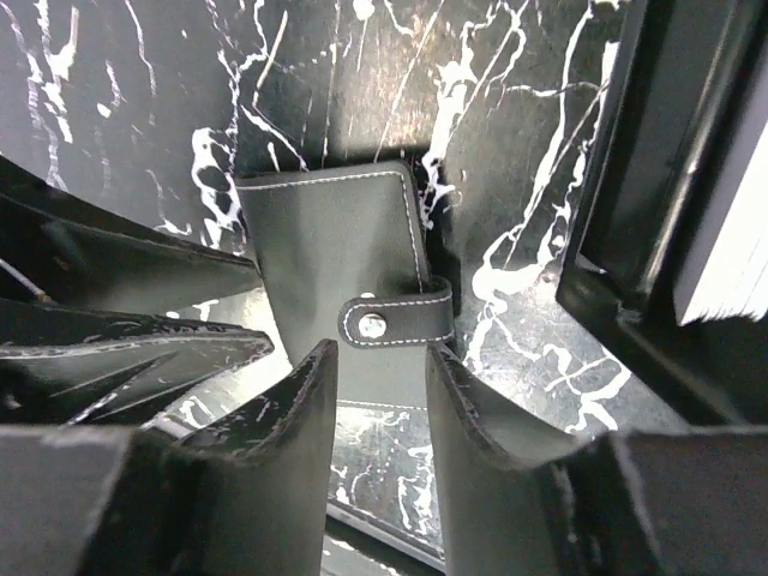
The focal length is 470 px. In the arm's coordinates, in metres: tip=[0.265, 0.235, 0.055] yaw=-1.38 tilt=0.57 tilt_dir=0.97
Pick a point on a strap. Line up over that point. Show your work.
Strap: pixel (417, 318)
Where the gripper would land: (405, 325)
Error right in the image ≈ 0.004 m
Error up in the image ≈ 0.002 m
Image right, in the arm's axes = (cos(yaw), sin(yaw)) = (cos(-1.38), sin(-1.38)) = (0.190, -0.982)
Image up, in the arm's axes = (-sin(yaw), cos(yaw)) = (0.982, 0.190)
Move = error right × image right + error up × image up = 0.004 × (0.190, -0.982) + 0.002 × (0.982, 0.190) = (0.003, -0.004) m
Goal = tip + move = (0.265, 0.235) + (0.003, -0.004) = (0.268, 0.231) m
Length of the move = √(0.003² + (-0.004)²) = 0.005 m
Lined up before the move (within 0.02 m)? 0.005 < 0.02, so yes
